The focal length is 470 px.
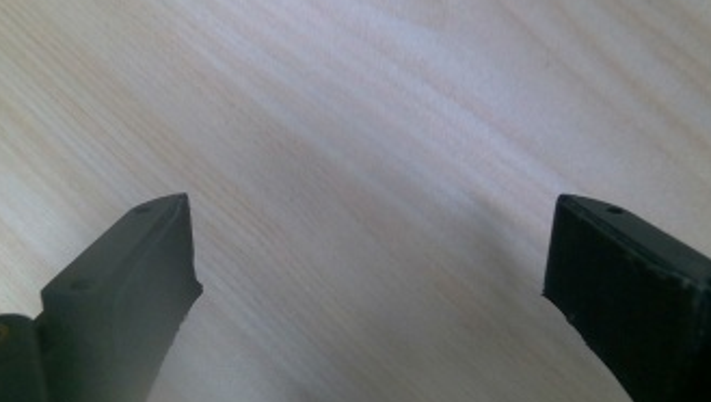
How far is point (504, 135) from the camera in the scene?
0.439ft

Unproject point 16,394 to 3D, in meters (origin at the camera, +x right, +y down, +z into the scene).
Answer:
(-0.038, 0.021, 0.050)

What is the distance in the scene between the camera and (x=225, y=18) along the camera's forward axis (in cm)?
13.8

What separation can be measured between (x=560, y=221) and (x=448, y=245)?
0.045 metres

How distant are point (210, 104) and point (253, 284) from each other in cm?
5.6

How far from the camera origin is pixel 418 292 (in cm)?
13.7

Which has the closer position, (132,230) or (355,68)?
(132,230)

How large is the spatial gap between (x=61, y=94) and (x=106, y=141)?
0.022 meters

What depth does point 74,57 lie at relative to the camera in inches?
5.55

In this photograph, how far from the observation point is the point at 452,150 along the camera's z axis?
0.442ft

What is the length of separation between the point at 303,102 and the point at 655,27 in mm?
99

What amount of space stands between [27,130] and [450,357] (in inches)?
5.84

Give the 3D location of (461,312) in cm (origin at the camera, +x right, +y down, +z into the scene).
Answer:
(3.0, 3.2, 13.6)

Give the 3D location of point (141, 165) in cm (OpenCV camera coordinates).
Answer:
(-6.6, -1.1, 14.1)

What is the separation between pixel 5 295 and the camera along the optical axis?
145mm

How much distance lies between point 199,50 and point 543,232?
113 millimetres

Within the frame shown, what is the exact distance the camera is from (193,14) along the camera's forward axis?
0.138 meters

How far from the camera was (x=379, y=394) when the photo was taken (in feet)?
0.455

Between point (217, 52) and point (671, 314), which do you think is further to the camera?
point (217, 52)

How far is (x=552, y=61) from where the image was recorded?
0.434ft

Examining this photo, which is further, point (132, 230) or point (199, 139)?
point (199, 139)
